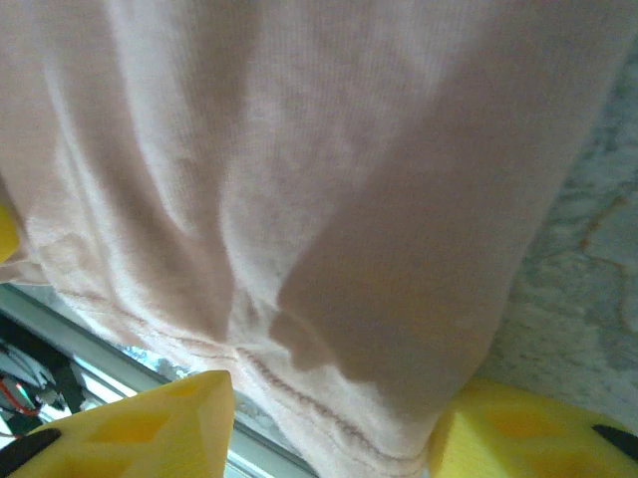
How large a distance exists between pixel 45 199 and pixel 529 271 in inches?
4.57

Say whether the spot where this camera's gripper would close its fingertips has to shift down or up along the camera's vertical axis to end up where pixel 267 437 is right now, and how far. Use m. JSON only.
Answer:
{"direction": "down", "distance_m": 0.041}

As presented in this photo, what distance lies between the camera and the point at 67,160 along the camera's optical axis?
0.296 feet

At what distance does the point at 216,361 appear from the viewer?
0.108 m

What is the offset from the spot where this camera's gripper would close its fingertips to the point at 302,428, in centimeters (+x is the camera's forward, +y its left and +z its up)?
(0.8, 0.6, -1.4)

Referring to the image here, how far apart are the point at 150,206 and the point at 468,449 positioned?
0.077m

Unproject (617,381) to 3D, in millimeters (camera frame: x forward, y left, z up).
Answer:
(69, -53, -25)

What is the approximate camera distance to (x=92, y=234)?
3.92 inches

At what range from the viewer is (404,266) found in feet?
0.214

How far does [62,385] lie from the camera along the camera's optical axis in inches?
8.75

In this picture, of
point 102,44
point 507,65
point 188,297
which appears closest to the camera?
point 507,65

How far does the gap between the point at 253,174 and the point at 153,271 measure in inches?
1.65

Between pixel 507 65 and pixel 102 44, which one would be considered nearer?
pixel 507 65

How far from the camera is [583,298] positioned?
0.207 ft

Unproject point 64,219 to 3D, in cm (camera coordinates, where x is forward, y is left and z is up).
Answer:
(10.4, 6.9, 0.5)

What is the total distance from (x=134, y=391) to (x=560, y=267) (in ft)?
0.651

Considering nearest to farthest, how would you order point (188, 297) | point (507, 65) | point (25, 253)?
point (507, 65), point (188, 297), point (25, 253)

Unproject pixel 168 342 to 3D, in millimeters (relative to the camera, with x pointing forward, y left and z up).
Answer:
(112, 44, -30)

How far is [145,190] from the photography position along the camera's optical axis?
0.082m

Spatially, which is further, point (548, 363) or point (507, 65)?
point (548, 363)

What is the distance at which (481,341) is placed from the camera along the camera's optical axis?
0.071 m

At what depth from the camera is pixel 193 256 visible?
87 millimetres

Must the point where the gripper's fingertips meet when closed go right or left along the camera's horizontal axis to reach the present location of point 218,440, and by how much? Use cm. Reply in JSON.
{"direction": "left", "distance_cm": 2.3}

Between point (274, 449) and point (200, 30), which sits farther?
point (274, 449)

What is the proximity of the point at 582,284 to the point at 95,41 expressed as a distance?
9.2cm

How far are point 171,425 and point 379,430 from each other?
41 millimetres

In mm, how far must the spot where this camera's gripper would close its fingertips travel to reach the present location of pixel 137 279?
52
